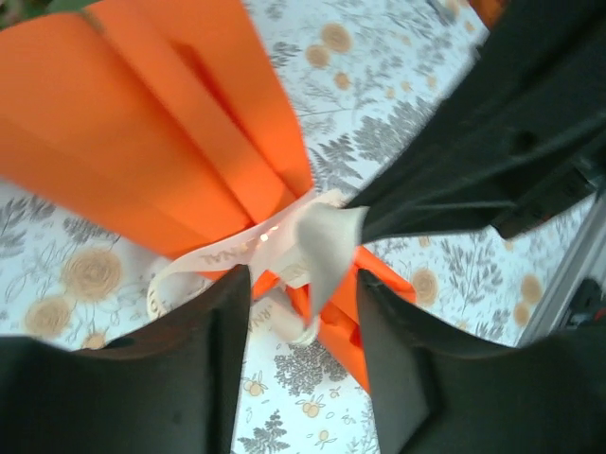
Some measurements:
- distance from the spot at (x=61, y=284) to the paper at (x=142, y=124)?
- 14.6 cm
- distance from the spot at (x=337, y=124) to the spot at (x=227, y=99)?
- 15.4 cm
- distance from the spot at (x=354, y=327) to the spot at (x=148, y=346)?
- 22.4 cm
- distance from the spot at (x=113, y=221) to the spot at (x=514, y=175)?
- 24.4 cm
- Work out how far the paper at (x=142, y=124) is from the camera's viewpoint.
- 22.4 cm
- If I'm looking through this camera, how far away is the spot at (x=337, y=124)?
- 40.9 cm
